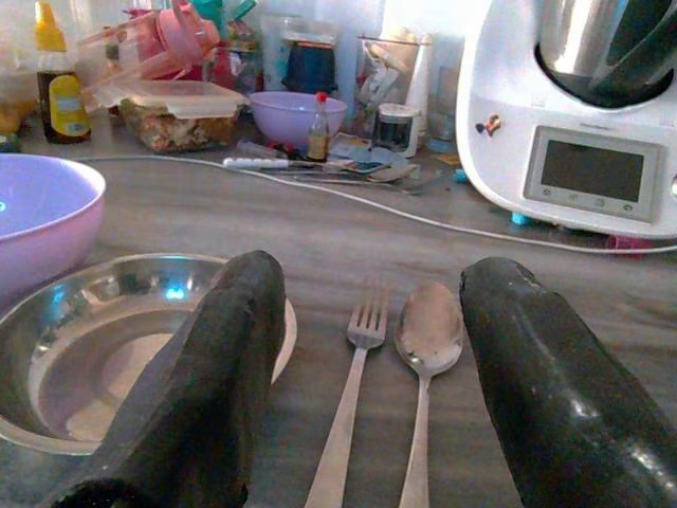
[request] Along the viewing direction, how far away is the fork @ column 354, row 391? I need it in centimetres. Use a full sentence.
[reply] The camera is separated from the fork @ column 354, row 391 by 20.8cm.
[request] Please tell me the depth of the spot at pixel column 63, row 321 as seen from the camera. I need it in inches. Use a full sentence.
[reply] The spot at pixel column 63, row 321 appears at a camera distance of 8.2in.
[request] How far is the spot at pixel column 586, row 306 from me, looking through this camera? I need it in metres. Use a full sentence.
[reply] Seen from the camera, the spot at pixel column 586, row 306 lies at a depth of 0.304m.
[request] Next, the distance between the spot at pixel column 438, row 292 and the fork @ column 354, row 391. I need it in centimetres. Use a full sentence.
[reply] The real-world distance between the spot at pixel column 438, row 292 and the fork @ column 354, row 391 is approximately 8.5cm.
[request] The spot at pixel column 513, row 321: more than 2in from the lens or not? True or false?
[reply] true
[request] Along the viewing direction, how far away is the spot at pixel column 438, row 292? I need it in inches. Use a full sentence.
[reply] The camera is separated from the spot at pixel column 438, row 292 by 10.2in.
